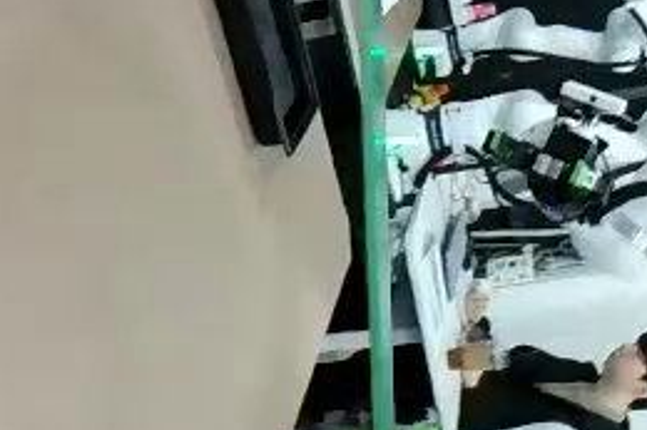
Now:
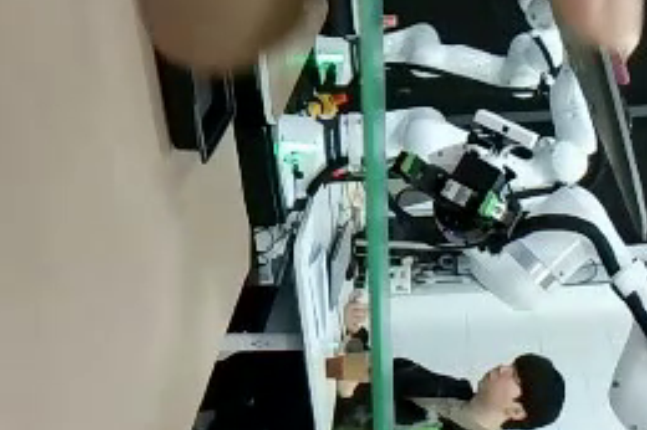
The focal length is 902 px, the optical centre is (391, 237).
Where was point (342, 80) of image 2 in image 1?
[442, 72]
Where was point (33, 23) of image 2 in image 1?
[94, 34]
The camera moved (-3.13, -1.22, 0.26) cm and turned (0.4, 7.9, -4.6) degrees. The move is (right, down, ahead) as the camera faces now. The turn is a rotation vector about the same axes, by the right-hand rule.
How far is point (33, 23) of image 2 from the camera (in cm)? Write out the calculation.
Match in image 1: (94, 34)
Lens distortion: too large to triangulate
Estimated depth ≈ 48.8 cm
